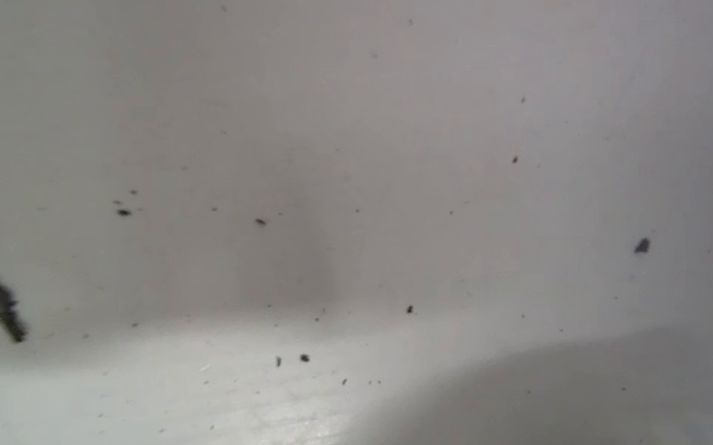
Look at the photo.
Q1. How far away from the viewer does point (551, 382) sit?
A1. 147 mm

Q2. How far away from the viewer does point (453, 239) sit?
A2. 133 mm

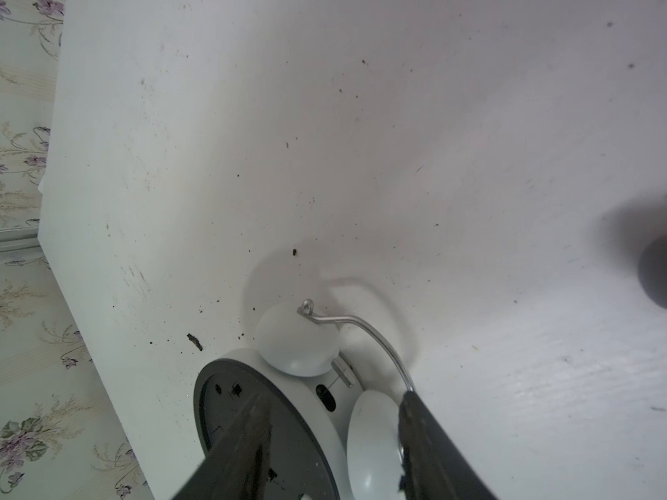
Q3. How far away from the viewer does point (386, 346) sit?
A3. 162 mm

Q4. How far away from the viewer does point (253, 25) sit?
A4. 169 mm

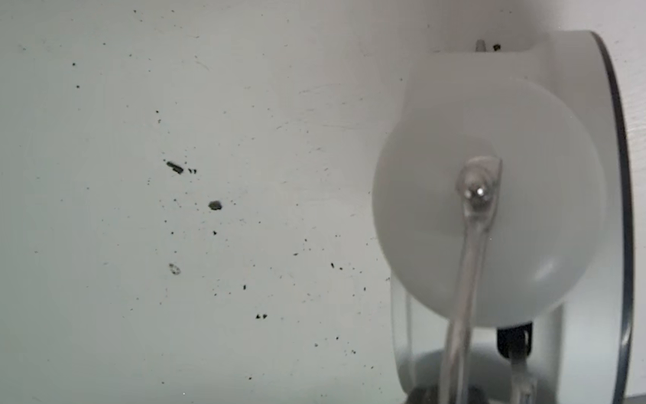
Q5. How far away from the viewer does point (88, 164) sit?
A5. 307 mm

Q6. How far away from the viewer does point (16, 1) sit?
A6. 275 mm

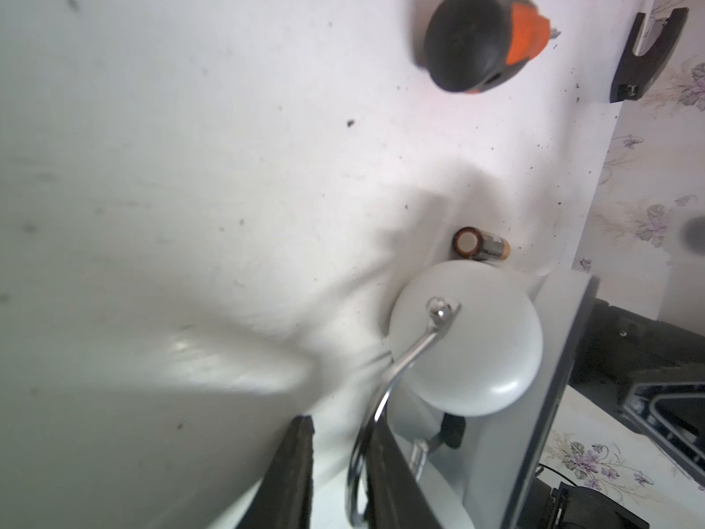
Q7. How far away from the viewer does point (394, 147) sit?
A7. 90 mm

Q8. How far away from the viewer does point (410, 362) sit?
A8. 98 mm

